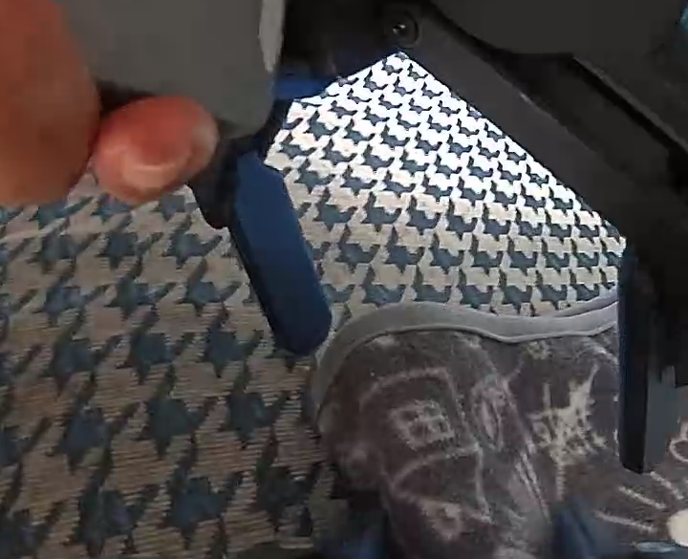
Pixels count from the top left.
Depth check: is the spot at pixel (65, 448) in front of the spot at pixel (647, 366) from the camera's point of view? (yes/no)
No.
What's the camera depth reading for the spot at pixel (526, 30)?
89 millimeters.
From this vantage point, how far off is the spot at pixel (101, 397)?
156 millimeters.
